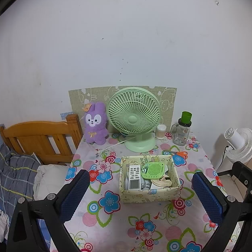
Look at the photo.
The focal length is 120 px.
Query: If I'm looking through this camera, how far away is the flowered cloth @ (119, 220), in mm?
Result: Around 326 mm
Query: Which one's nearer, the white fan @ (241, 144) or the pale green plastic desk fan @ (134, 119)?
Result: The pale green plastic desk fan
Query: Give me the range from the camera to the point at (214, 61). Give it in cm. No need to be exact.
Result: Around 49 cm
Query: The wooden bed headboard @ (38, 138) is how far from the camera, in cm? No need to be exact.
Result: Around 76 cm
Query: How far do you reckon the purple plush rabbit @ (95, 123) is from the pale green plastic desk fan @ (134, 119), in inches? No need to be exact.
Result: Around 10 in
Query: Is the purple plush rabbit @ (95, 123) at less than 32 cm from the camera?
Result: No
